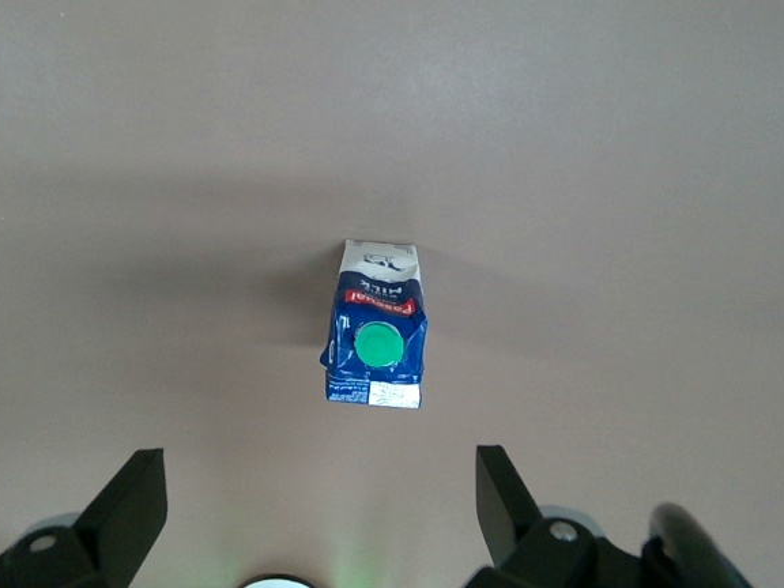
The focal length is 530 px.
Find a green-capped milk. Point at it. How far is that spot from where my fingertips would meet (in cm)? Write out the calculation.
Where the fingertips would meet: at (320, 455), depth ≈ 16.4 cm
Green-capped milk: at (374, 340), depth ≈ 37.7 cm
Forward = object depth − fingertip depth = 37.7 − 16.4 = 21.3 cm
Right of the fingertips ≈ 2.5 cm
Down from the fingertips ≈ -0.4 cm
Distance = √(forward² + right² + down²) = √(21.3² + 2.5² + (-0.4)²) = 21.4 cm
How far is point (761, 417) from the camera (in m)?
0.611
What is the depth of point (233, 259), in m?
0.574
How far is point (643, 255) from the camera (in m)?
0.565
